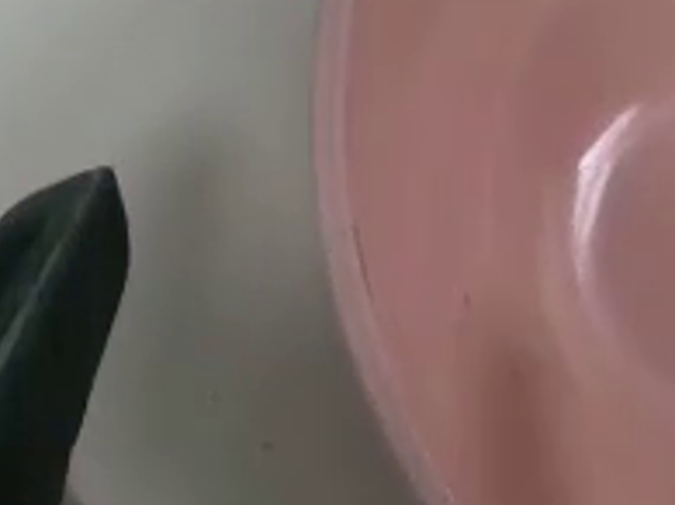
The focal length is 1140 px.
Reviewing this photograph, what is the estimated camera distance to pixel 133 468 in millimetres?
171

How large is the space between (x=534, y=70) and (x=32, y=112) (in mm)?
79

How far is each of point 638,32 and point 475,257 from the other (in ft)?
0.148

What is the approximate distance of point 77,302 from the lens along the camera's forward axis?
0.114 m

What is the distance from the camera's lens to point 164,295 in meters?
0.178

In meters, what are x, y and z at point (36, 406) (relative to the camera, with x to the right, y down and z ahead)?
(-0.026, 0.013, 0.103)

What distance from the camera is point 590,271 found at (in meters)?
0.168

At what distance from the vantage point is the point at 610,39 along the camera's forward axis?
0.551ft

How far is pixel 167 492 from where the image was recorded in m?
0.171

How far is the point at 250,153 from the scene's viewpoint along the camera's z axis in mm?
185

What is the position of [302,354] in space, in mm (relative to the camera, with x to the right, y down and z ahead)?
(-5, 16, 177)

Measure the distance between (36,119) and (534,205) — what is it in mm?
80

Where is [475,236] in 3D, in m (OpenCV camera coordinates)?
(0.020, -0.002, 0.157)

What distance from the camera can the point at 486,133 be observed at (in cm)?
15.8

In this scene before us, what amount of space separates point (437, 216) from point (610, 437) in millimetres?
43

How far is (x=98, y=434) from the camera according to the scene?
17.2cm

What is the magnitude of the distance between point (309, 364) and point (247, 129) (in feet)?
0.130

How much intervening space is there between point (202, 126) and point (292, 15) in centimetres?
2.5
